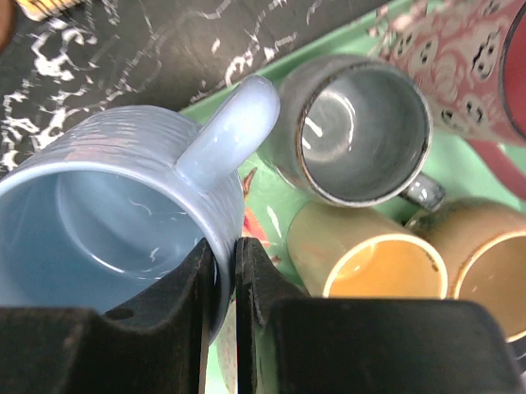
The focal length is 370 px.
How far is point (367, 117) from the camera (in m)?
0.27
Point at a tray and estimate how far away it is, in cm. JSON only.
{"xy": [272, 202], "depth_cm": 30.1}
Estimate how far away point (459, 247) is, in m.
0.24
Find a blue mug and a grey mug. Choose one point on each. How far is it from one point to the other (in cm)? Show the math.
Blue mug: at (105, 211), depth ≈ 19.5 cm
Grey mug: at (350, 137), depth ≈ 28.5 cm
Offset in the image plane ≈ 16.4 cm
Depth offset = 28.5 - 19.5 = 9.0 cm
Distance = sqrt(offset in the image plane^2 + depth offset^2) = sqrt(16.4^2 + 9.0^2) = 18.7 cm
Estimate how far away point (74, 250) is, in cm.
18.2
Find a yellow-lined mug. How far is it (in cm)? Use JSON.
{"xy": [347, 252], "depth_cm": 21.5}
